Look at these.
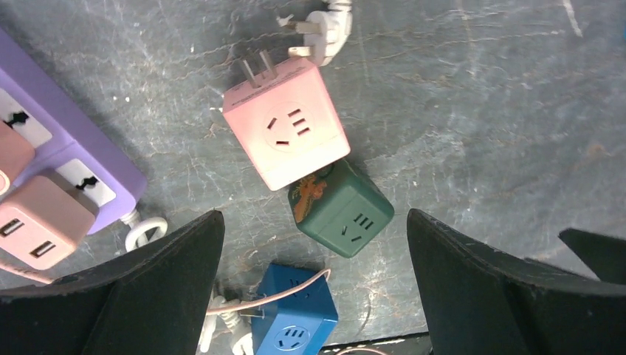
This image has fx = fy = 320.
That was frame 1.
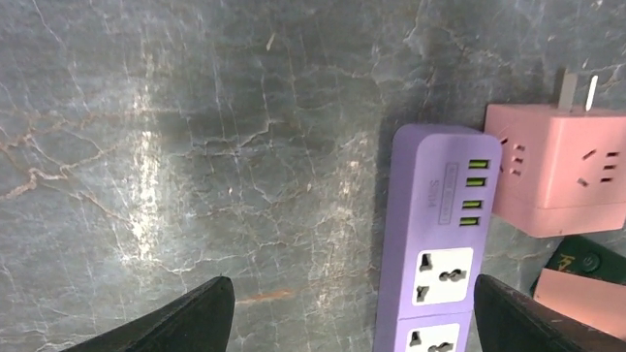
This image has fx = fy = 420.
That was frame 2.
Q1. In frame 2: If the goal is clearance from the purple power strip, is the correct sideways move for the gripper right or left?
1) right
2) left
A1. 2) left

